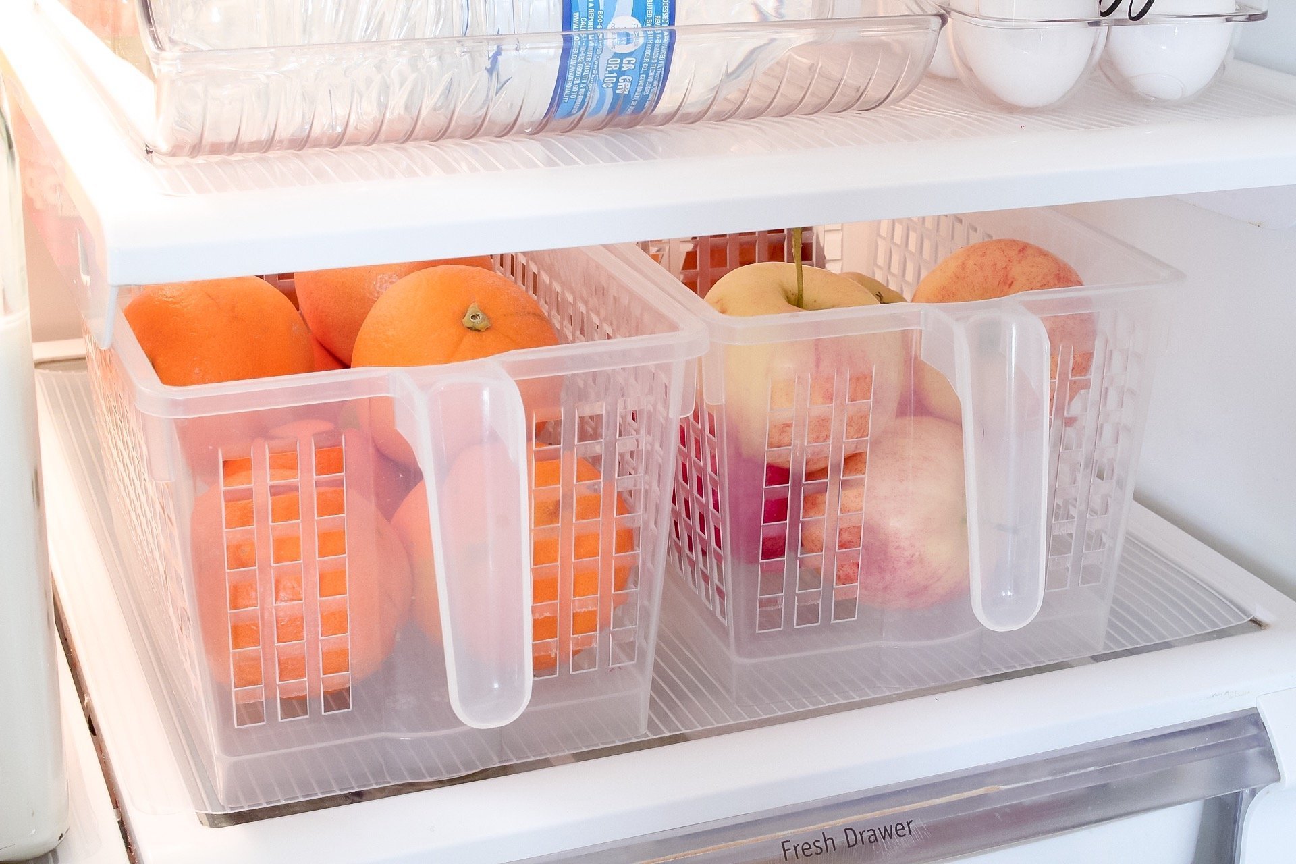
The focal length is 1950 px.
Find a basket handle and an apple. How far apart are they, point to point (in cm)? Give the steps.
Basket handle: pixel (477, 532), depth: about 67.1 cm
Apple: pixel (805, 363), depth: about 73.4 cm
Difference across the image: about 13.3 cm
Depth difference = 73.4 - 67.1 = 6.3 cm
Total distance = sqrt(difference across the image^2 + depth difference^2) = sqrt(13.3^2 + 6.3^2) = 14.7 cm
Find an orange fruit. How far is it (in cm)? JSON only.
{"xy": [291, 583], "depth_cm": 69.3}
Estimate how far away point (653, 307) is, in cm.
74.1
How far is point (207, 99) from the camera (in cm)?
63.5
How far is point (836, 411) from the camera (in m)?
0.744
